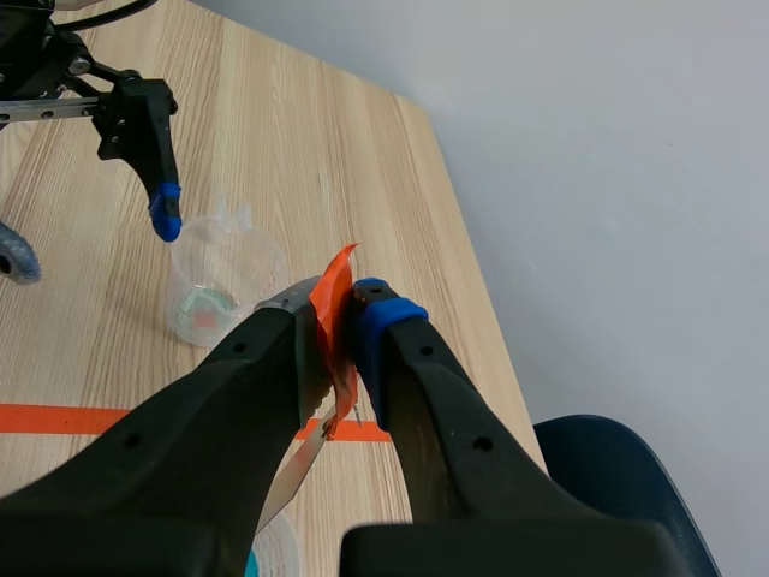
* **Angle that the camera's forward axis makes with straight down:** 48 deg
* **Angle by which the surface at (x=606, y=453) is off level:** 48 deg
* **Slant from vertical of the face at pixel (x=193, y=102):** 90 deg
